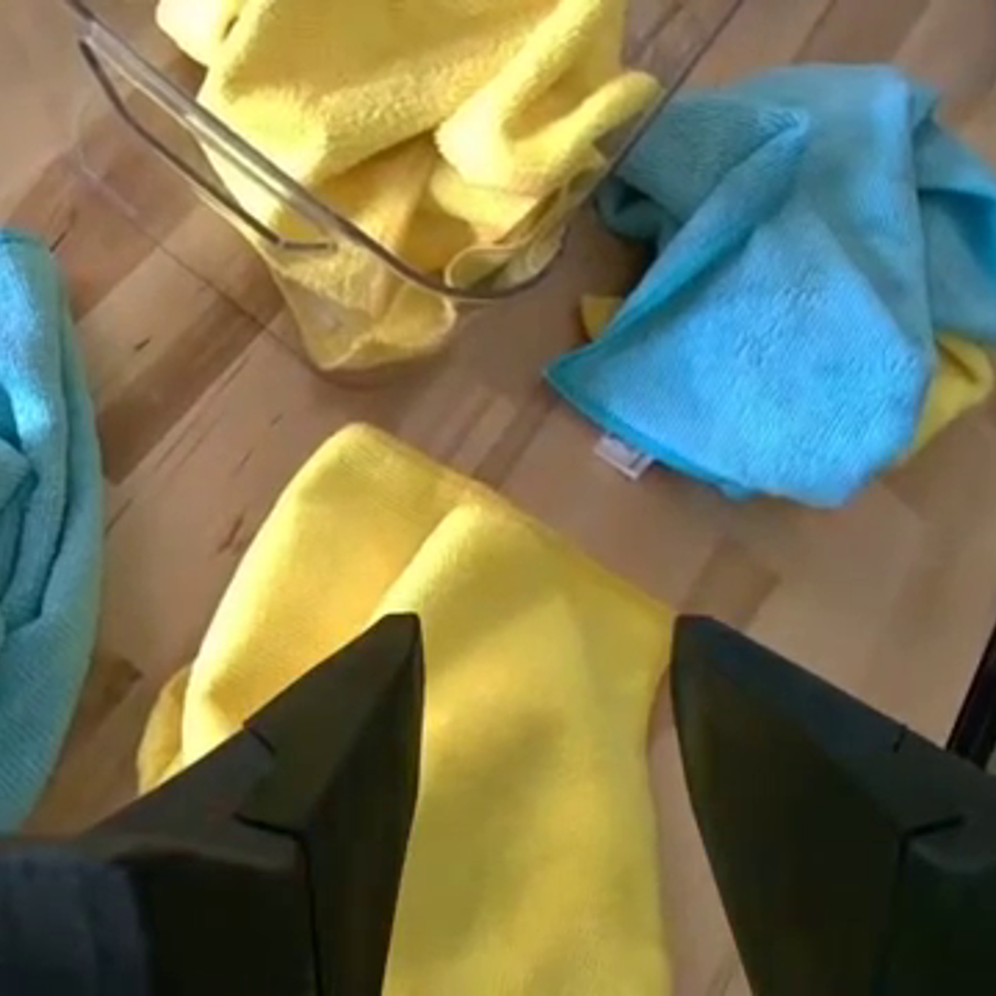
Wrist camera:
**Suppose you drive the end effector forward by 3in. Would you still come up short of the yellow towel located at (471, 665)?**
yes

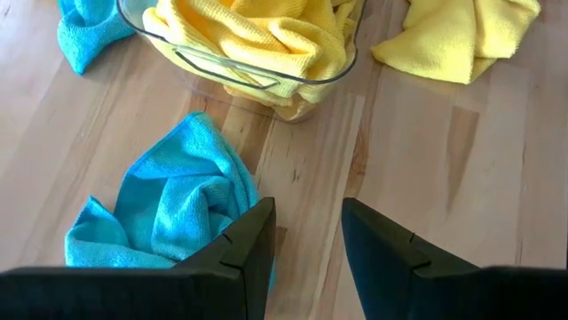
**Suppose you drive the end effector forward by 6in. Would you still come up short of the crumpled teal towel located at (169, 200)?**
no

